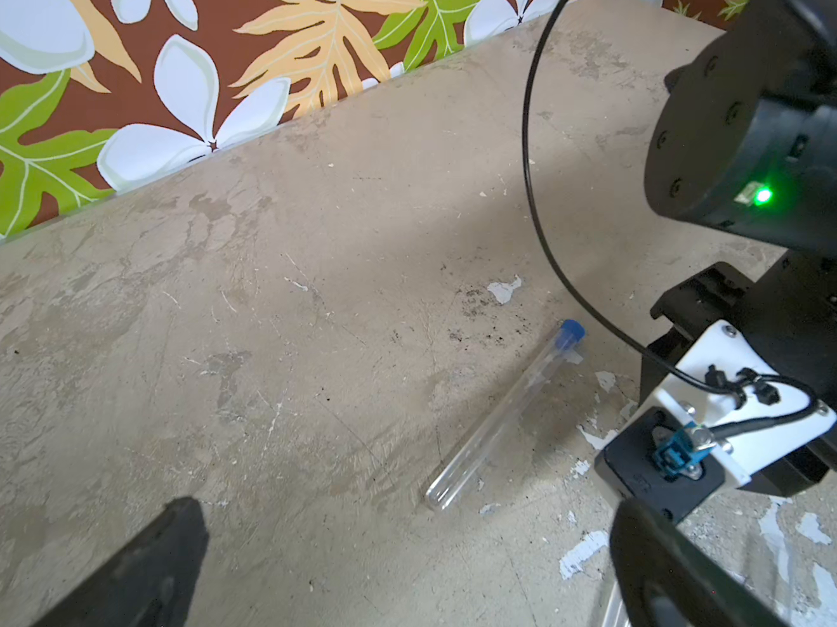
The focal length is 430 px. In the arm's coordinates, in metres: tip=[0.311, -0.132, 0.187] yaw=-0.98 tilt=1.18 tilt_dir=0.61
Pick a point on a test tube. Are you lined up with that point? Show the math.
Test tube: pixel (472, 452)
Going straight down, the gripper lands at: (423, 613)
Gap right in the picture ≈ 0.034 m
Gap up in the picture ≈ 0.080 m
Picture right, in the arm's axes = (cos(yaw), sin(yaw)) = (cos(-0.98), sin(-0.98)) = (0.557, -0.830)
Picture up, in the arm's axes = (-sin(yaw), cos(yaw)) = (0.830, 0.557)
Move = gap right × picture right + gap up × picture up = 0.034 × (0.557, -0.830) + 0.080 × (0.830, 0.557) = (0.085, 0.016) m
New position = tip + move = (0.311, -0.132) + (0.085, 0.016) = (0.396, -0.116) m
Distance to move = √(0.085² + 0.016²) = 0.086 m
Lined up (within 0.02 m)? 0.086 ≥ 0.02, so no
